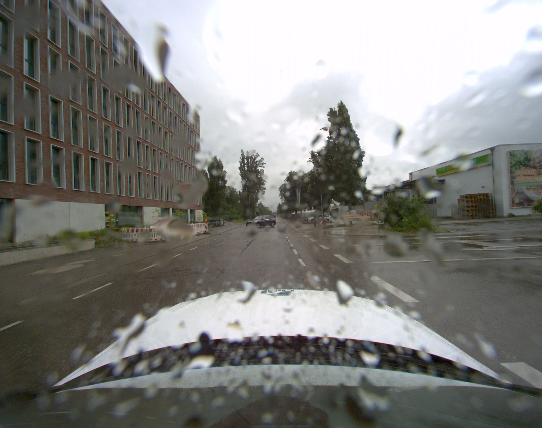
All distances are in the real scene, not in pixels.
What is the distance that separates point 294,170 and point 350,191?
97.6 feet

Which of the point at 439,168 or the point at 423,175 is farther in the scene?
the point at 423,175

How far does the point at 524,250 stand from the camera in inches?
271

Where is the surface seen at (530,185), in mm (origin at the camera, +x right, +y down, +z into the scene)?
(27944, -2981, 22191)

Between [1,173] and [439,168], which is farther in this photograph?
[439,168]

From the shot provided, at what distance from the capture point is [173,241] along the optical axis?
13675 mm

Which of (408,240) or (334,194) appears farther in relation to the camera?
(334,194)

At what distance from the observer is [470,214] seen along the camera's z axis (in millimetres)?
22526

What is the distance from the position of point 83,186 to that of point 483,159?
4084 cm

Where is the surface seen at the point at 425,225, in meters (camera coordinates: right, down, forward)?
(10.51, 0.86, 14.11)

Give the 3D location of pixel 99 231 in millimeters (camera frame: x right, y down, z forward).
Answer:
(-12690, 1312, 14682)

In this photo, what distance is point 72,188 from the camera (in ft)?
50.1

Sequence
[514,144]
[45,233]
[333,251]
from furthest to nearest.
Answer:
[514,144] → [45,233] → [333,251]

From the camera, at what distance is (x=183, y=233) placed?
16.1 m

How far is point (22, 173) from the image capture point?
1240cm

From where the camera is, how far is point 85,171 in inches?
646

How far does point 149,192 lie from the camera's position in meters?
24.1

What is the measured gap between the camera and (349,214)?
2227 cm

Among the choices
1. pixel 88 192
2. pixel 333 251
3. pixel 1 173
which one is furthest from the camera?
pixel 88 192

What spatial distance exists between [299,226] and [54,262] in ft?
66.7

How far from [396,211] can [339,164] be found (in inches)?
303

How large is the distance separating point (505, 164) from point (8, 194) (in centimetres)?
4235

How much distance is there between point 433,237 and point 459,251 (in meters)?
8.29
